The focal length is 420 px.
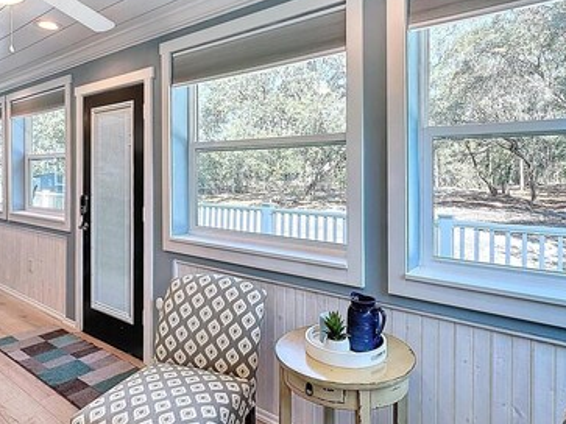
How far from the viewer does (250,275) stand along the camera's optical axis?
2.40m

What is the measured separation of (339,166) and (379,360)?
97 centimetres

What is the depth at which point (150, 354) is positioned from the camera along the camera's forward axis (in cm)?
298

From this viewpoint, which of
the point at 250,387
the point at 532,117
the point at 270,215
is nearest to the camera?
the point at 532,117

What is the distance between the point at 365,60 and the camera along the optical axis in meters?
1.85

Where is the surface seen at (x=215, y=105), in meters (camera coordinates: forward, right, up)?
(2.68, -0.44, 0.70)

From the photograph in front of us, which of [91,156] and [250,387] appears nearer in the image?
[250,387]

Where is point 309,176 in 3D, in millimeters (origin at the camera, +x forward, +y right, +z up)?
(2299, 135, 200)

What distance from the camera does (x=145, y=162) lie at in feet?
9.44

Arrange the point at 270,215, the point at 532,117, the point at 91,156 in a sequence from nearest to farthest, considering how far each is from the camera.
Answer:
the point at 532,117
the point at 270,215
the point at 91,156

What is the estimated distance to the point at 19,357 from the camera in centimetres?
303

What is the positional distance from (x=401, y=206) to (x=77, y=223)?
9.16 feet

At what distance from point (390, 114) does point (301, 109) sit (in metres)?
0.62

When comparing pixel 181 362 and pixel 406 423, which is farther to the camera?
pixel 181 362

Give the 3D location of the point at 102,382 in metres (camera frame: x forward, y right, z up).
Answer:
(2.75, -1.17, -1.08)

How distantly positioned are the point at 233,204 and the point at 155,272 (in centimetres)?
77

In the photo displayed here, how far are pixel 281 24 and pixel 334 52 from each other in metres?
0.38

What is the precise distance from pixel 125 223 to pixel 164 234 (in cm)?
51

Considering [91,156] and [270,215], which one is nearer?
[270,215]

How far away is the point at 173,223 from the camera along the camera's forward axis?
2776 millimetres

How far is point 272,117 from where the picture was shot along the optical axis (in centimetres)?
240

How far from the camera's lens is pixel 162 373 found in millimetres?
1896

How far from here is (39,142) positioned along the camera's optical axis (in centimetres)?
414
